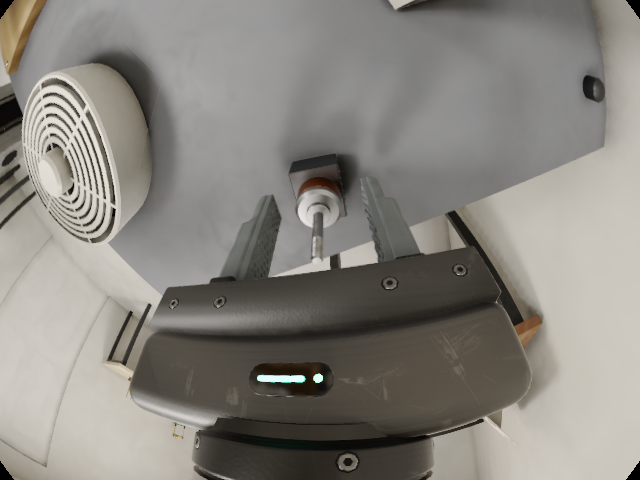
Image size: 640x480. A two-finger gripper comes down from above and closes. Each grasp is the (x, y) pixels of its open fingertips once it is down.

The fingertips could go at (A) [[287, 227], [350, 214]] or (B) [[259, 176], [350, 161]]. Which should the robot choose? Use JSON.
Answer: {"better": "A", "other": "misses"}

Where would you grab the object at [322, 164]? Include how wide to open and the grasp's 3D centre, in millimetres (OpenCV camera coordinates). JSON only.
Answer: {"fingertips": [[292, 220], [344, 222]], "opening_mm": 28, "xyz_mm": [-1, -10, 128]}

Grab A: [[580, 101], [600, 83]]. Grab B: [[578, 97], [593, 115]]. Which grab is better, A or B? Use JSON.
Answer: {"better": "A", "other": "misses"}

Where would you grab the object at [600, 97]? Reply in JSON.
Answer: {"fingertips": [[583, 57], [594, 117]]}

